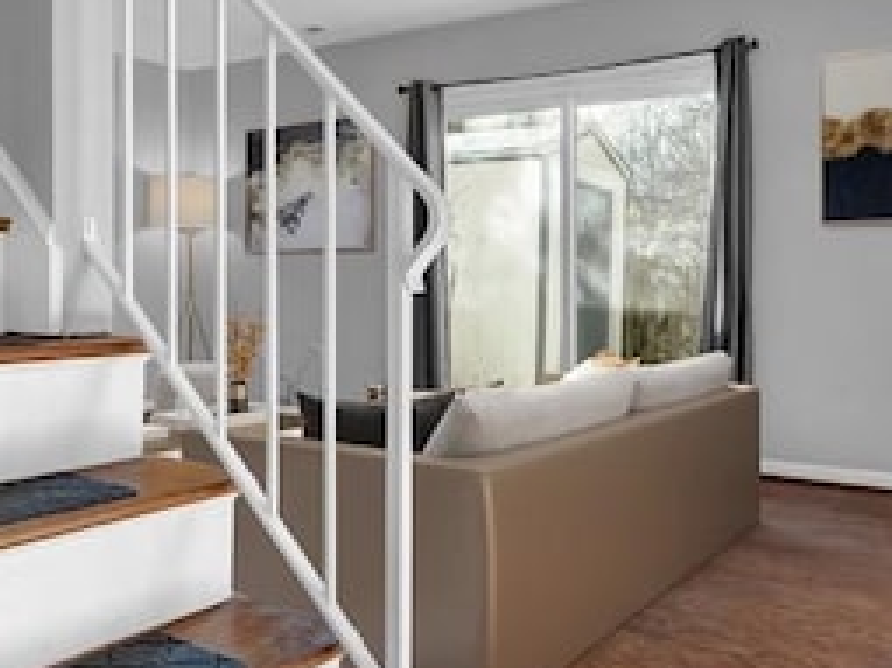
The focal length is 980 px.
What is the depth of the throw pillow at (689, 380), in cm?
341.6
